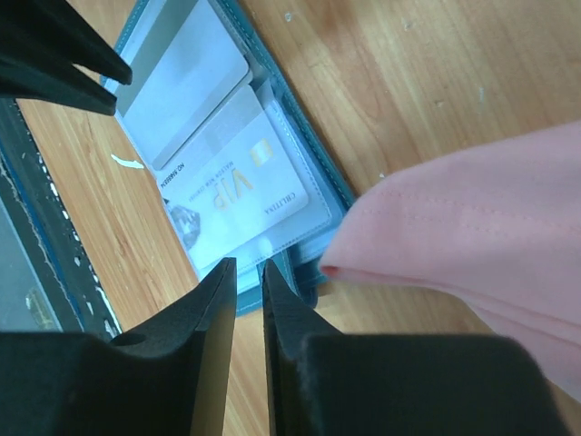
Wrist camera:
> If you measured straight from pixel x=152, y=285 to pixel x=183, y=302 with a ruler, what would you get? (in inches) Return JSON.
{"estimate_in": 7.0}
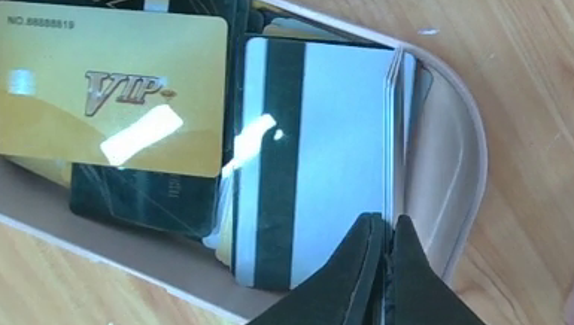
> If you measured straight from pixel x=336, y=218 to pixel x=26, y=66 with a ruler, what would you get? (in inches) Return JSON.
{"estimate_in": 4.7}
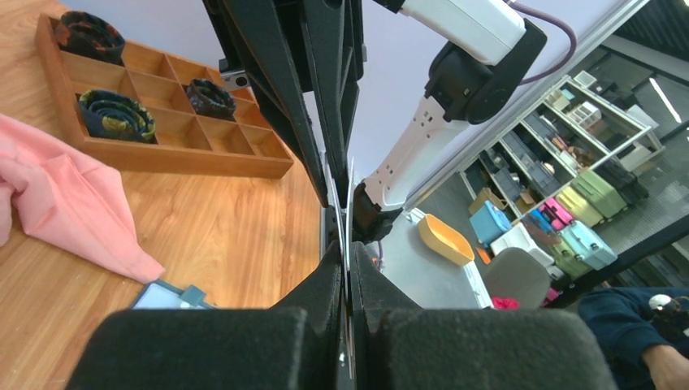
> If you measured straight from pixel x=162, y=52 to pixel x=102, y=181 with a ruler, what would you get? (in inches) Return JSON.
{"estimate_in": 13.3}
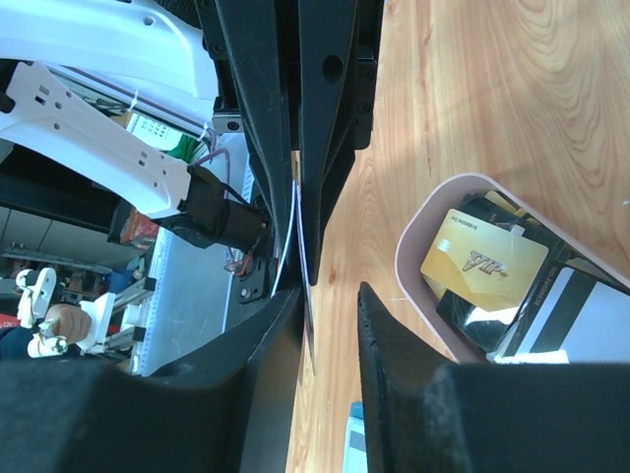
> If you measured straight from pixel x=424, y=304 to pixel x=371, y=206 with a ruler, what would you get? (in inches) Return JSON.
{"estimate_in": 6.2}
